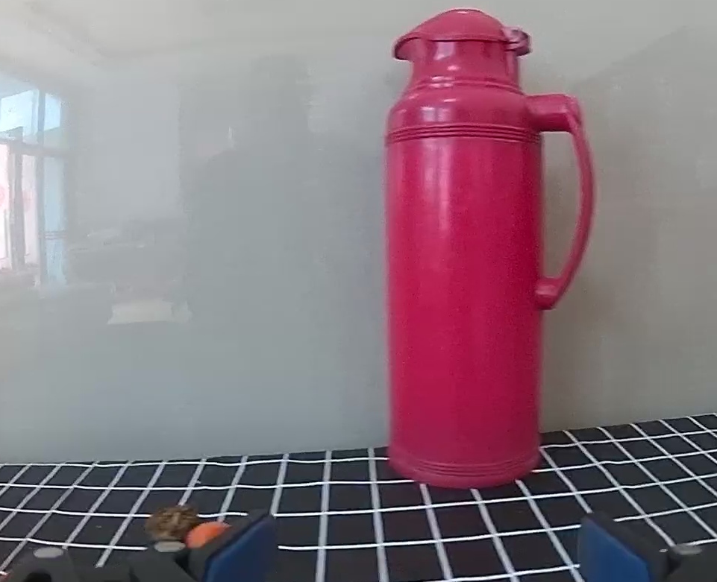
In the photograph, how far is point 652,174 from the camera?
20.76 inches

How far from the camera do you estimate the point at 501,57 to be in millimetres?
411

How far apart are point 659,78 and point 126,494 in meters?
0.673

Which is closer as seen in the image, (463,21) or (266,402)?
(463,21)

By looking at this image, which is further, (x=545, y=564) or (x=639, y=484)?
(x=639, y=484)

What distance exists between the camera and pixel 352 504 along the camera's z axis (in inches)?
15.84

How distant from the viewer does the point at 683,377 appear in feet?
1.792

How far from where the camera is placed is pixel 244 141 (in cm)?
51.4

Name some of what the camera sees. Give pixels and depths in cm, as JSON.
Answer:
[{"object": "dark fruit", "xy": [171, 520], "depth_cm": 33.8}]

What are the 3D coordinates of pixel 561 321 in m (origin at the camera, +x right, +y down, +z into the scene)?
(0.205, 0.028, 0.537)

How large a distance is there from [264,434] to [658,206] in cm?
47.6

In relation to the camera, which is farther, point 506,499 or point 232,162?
point 232,162

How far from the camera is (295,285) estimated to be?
1.729ft

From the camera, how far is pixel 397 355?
45.8 cm

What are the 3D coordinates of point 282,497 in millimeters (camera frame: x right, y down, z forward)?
(-63, 161, 417)

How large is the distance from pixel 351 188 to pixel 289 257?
87 millimetres

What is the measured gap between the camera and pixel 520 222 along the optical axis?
412mm

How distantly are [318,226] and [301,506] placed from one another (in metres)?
0.255
